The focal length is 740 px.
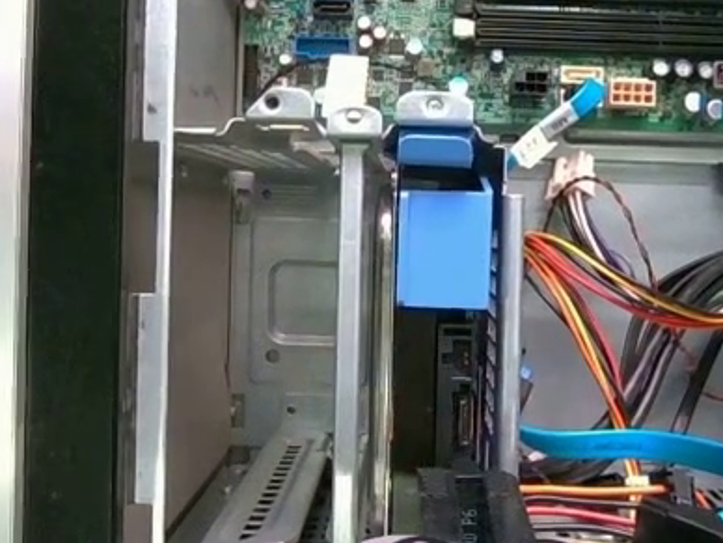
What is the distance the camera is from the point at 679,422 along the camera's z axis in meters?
0.31

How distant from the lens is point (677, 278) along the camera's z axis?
268 mm

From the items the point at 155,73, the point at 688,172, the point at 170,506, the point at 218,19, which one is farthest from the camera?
the point at 688,172

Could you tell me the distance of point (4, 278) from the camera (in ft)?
1.11

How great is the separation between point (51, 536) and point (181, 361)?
0.09 meters

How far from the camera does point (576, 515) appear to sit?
0.546ft

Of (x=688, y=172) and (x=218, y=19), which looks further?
(x=688, y=172)

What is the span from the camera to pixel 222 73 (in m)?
0.28

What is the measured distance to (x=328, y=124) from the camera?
163mm

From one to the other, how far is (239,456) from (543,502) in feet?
0.59

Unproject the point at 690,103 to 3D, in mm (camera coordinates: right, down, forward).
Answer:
(134, -68, 286)

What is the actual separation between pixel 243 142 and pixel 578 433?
0.12m

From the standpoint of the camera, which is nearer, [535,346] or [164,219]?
[164,219]

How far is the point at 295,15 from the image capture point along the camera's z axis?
0.987 feet

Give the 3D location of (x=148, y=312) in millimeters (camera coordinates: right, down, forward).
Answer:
(-45, 8, 161)

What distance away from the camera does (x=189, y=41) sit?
245 mm
